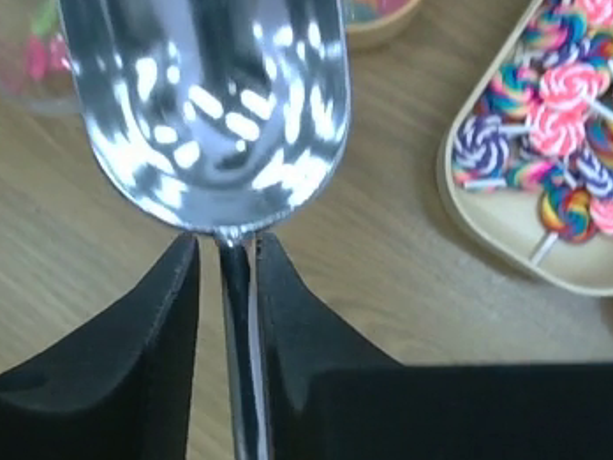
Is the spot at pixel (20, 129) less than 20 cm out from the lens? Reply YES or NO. NO
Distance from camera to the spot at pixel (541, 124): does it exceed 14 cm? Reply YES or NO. YES
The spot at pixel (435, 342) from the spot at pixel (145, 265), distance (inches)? 5.6 in
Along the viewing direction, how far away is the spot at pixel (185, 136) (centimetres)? 13.6 cm
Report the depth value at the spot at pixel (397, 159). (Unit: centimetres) 33.5 cm
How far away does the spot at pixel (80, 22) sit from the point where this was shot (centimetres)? 13.0 cm
